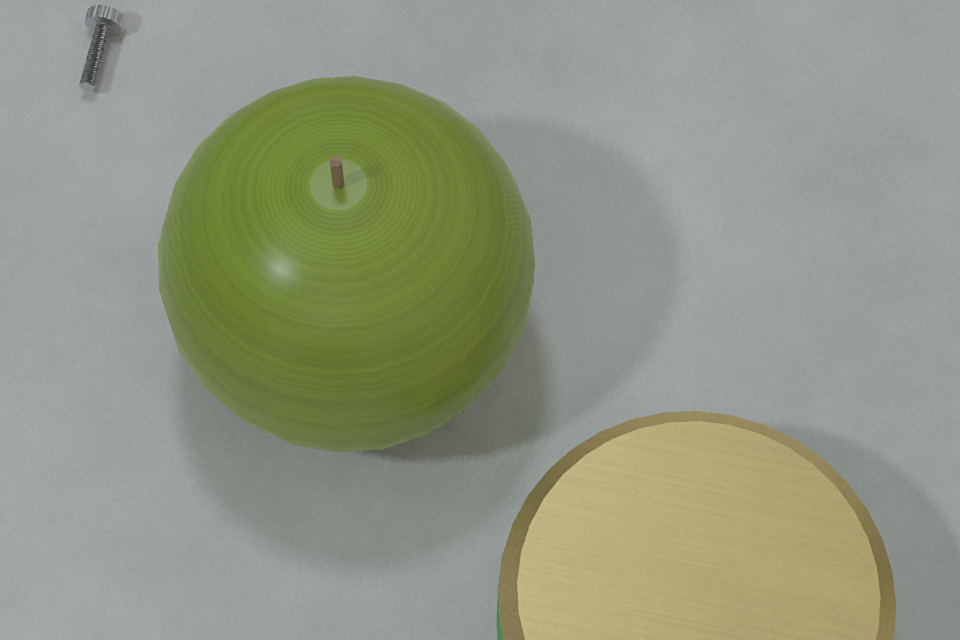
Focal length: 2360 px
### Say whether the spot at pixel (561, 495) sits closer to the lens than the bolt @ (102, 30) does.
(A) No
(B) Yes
B

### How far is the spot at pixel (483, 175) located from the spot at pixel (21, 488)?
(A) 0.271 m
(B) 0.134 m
B

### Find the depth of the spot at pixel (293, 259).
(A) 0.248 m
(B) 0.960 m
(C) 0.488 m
C

